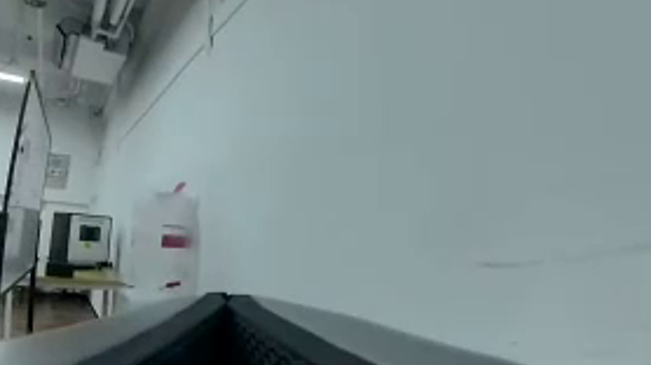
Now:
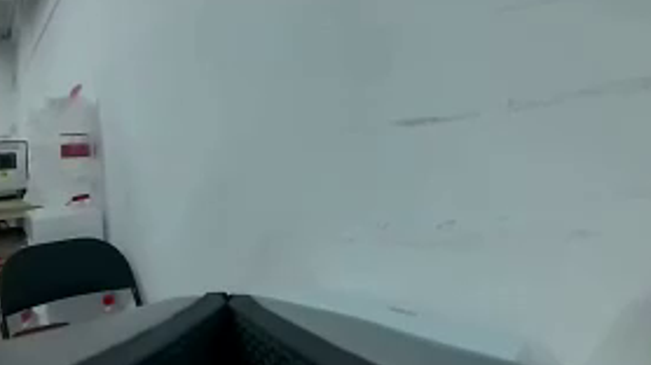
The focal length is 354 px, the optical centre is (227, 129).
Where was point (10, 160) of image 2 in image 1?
[95, 233]
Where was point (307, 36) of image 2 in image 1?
[409, 185]
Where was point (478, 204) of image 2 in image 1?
[535, 331]
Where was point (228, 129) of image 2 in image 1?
[333, 250]
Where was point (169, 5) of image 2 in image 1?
[281, 133]
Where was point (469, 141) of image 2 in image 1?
[531, 283]
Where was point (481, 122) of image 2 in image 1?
[540, 270]
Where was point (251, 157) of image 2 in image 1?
[353, 277]
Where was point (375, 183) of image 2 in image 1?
[458, 310]
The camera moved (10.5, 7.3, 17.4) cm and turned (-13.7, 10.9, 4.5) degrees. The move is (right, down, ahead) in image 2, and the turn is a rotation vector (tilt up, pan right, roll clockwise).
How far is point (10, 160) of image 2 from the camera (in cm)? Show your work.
Match in image 1: (95, 233)
Lens distortion: too large to triangulate
Depth by eye ≈ 249.7 cm
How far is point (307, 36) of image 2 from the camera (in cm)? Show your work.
Match in image 1: (409, 185)
Lens distortion: too large to triangulate
Depth by eye ≈ 55.7 cm
